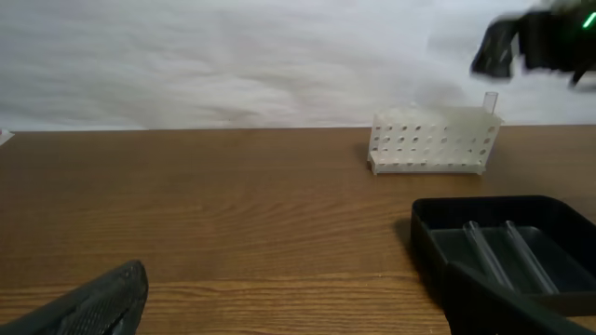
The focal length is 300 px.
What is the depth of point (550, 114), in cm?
65.6
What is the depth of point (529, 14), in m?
0.308
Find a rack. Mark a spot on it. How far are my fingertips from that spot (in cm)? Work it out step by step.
Where the fingertips would meet: at (292, 279), depth ≈ 9.7 cm
Rack: at (430, 140), depth ≈ 45.7 cm
Forward = object depth - fingertip depth = 45.7 - 9.7 = 36.0 cm
Right of the fingertips ≈ 21.0 cm
Down from the fingertips ≈ -7.9 cm
Straight-line distance = √(forward² + right² + down²) = √(36.0² + 21.0² + (-7.9)²) = 42.4 cm
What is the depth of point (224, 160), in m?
0.522
